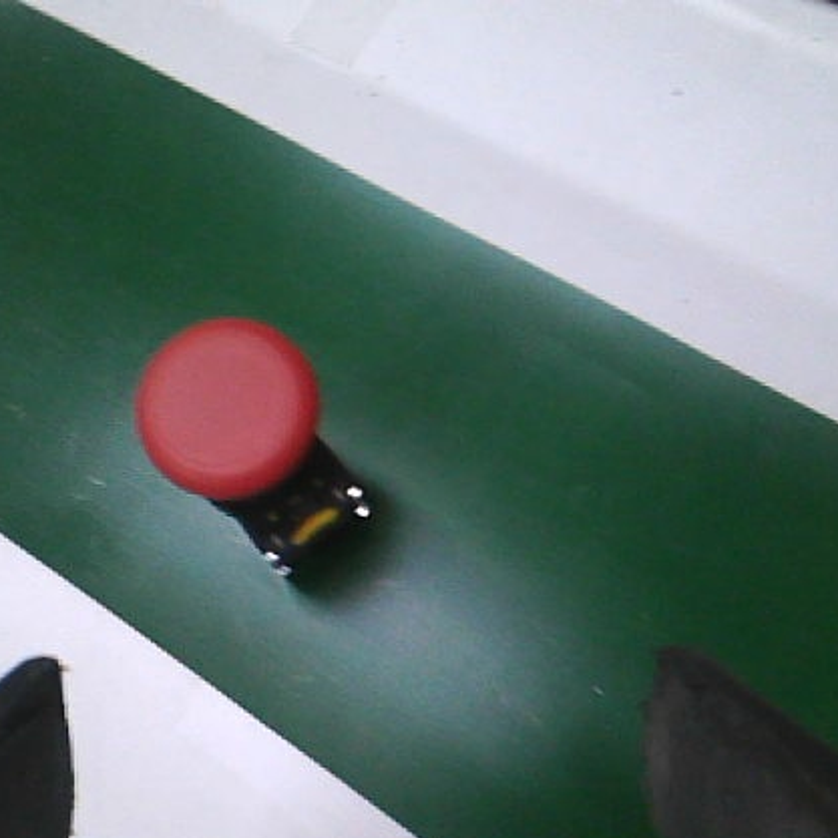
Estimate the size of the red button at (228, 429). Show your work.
True span ≈ 3.8 cm
Edge pixels: (228, 318), (228, 499)
Span in the image = 499 - 318 = 181 px
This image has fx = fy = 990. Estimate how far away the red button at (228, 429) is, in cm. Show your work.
Depth = focal length × true span / span in the image = 990 × 3.8 / 181 = 20.8 cm
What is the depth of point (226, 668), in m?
0.259
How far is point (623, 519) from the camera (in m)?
0.259
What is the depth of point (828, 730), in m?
0.238
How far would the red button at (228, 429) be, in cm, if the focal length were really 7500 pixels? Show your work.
Depth = focal length × true span / span in the image = 7500 × 3.8 / 181 = 157.5 cm
